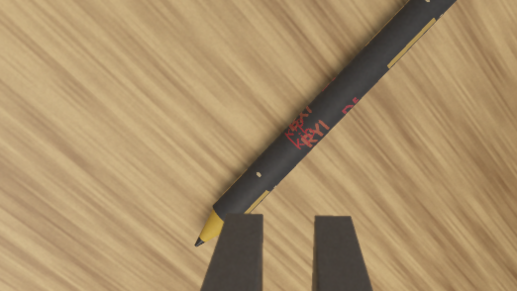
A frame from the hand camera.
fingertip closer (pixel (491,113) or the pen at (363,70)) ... The pen at (363,70)
